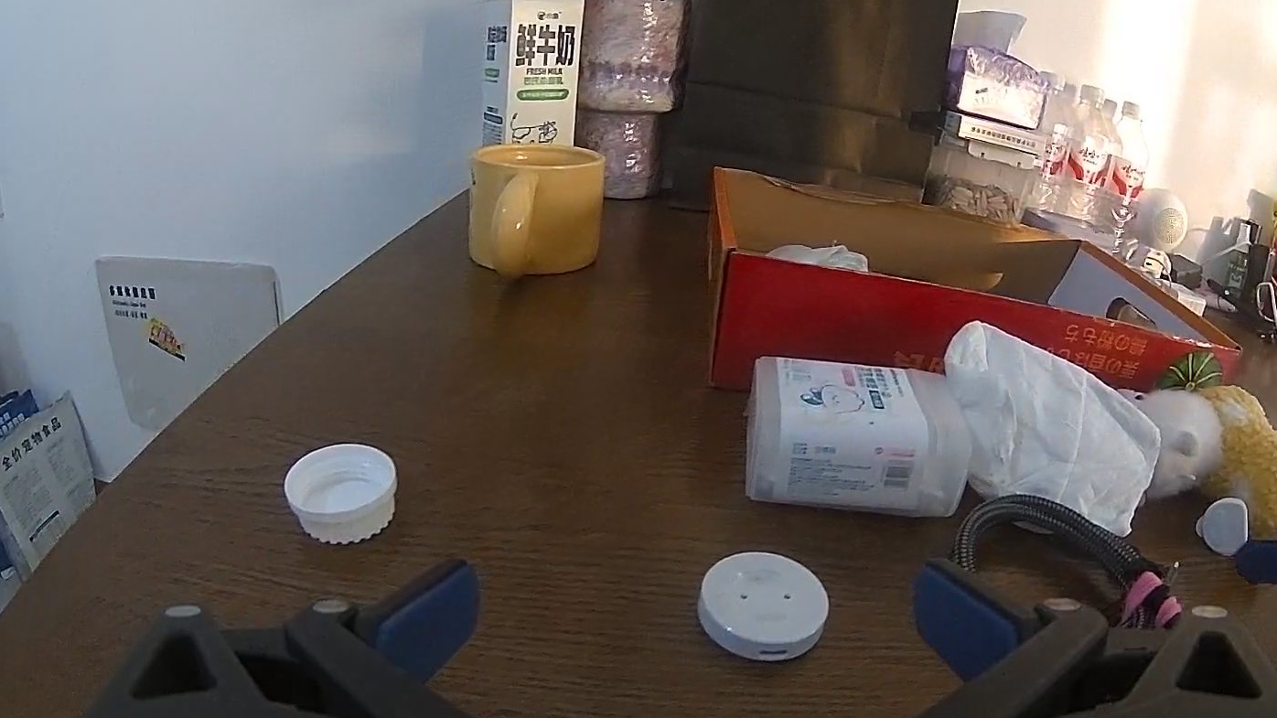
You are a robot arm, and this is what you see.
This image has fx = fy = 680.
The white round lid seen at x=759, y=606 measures 3.9 centimetres across.
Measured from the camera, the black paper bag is 58.9 centimetres away.
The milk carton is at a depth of 53.1 centimetres.
